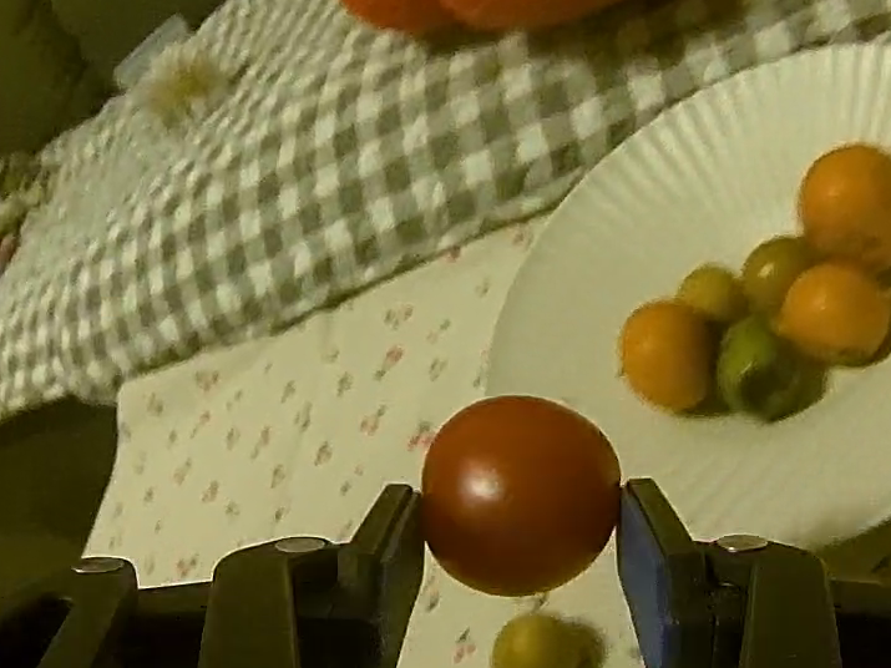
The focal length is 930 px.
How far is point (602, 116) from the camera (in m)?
0.424
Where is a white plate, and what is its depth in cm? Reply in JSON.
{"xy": [703, 181], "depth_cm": 36.1}
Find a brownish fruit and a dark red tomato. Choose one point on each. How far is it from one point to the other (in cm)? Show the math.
Brownish fruit: at (862, 203), depth ≈ 27.7 cm
Dark red tomato: at (522, 485), depth ≈ 13.5 cm
Difference across the image ≈ 11.9 cm
Depth difference = 27.7 - 13.5 = 14.2 cm
Straight-line distance = √(difference across the image² + depth difference²) = √(11.9² + 14.2²) = 18.5 cm
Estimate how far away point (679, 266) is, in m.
0.352
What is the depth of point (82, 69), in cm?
112.9
